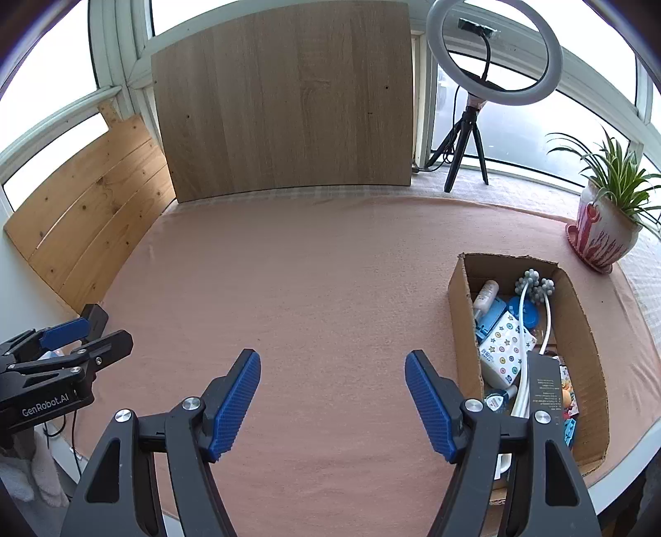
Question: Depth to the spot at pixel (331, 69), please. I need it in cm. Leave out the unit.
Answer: 33

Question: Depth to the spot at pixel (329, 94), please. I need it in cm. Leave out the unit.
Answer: 37

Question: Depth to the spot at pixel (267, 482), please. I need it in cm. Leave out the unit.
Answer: 18

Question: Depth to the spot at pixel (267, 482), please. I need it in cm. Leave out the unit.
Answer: 18

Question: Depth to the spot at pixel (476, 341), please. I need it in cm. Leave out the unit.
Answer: 19

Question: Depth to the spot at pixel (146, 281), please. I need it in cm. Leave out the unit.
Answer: 36

